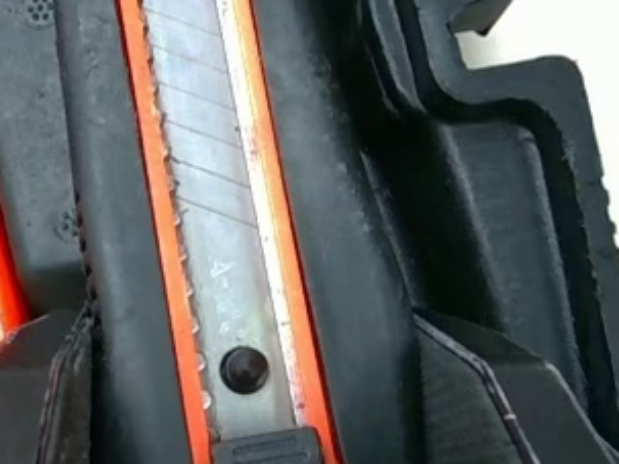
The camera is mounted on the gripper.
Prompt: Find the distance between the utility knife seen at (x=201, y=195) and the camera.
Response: About 9.5 centimetres.

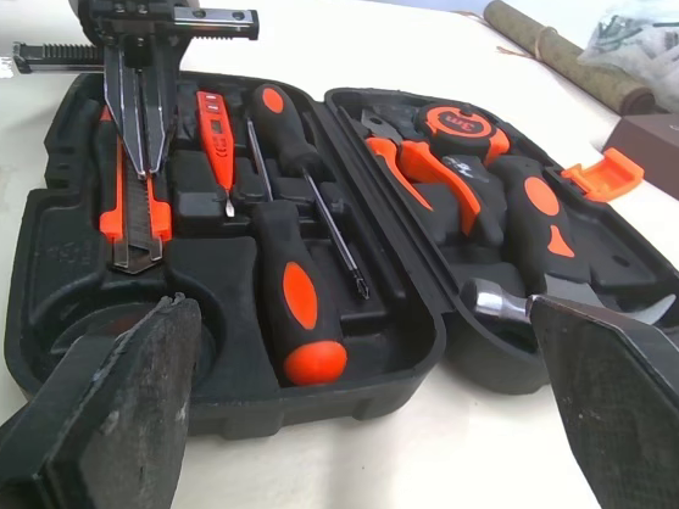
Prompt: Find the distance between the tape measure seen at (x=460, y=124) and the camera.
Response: About 34.2 centimetres.

